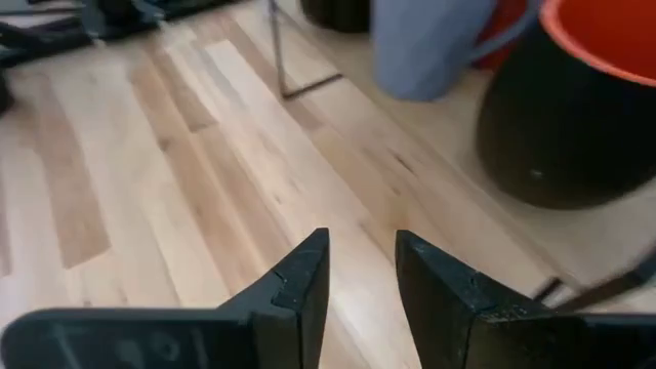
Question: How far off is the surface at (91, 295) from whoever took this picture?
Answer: 33.6 centimeters

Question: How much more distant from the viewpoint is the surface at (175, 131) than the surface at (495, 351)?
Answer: 40.9 centimeters

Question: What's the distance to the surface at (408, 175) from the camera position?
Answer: 39.9 centimeters

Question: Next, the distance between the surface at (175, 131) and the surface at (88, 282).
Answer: 21.5 centimeters

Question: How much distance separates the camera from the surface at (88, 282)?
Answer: 34.4 centimeters

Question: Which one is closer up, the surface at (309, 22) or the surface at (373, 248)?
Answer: the surface at (373, 248)

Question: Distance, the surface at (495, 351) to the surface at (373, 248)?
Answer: 30.4 centimeters

